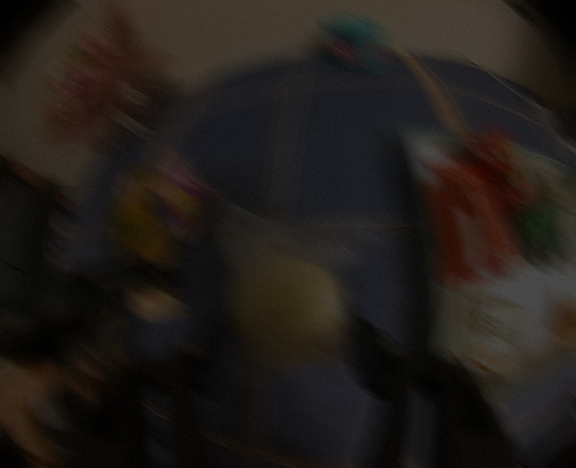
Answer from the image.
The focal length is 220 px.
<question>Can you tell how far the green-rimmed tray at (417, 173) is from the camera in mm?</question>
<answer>approximately 150 mm</answer>
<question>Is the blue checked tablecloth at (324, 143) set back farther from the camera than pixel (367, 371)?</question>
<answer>yes</answer>
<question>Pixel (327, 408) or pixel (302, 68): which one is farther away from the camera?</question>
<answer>pixel (302, 68)</answer>
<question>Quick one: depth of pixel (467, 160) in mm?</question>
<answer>approximately 155 mm</answer>
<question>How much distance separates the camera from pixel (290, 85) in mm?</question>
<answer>approximately 271 mm</answer>
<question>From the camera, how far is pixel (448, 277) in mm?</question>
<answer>approximately 129 mm</answer>
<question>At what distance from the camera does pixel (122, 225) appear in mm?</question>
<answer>approximately 223 mm</answer>
